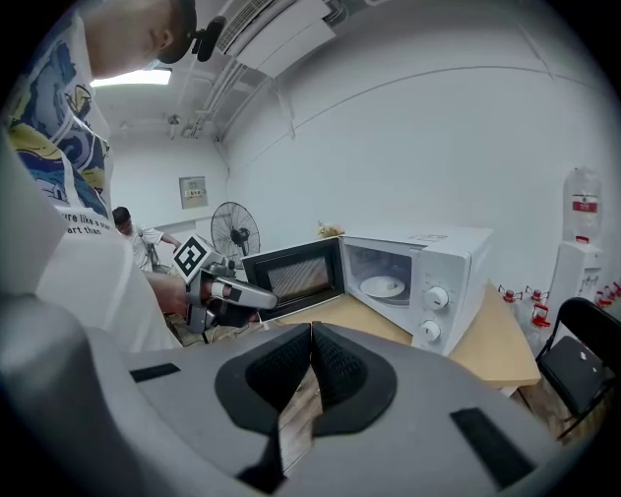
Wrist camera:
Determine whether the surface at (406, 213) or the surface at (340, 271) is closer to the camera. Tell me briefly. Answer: The surface at (340, 271) is in front.
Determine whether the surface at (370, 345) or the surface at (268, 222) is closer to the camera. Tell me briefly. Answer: The surface at (370, 345) is in front.
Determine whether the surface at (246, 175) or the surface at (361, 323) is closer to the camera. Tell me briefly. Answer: The surface at (361, 323) is in front.
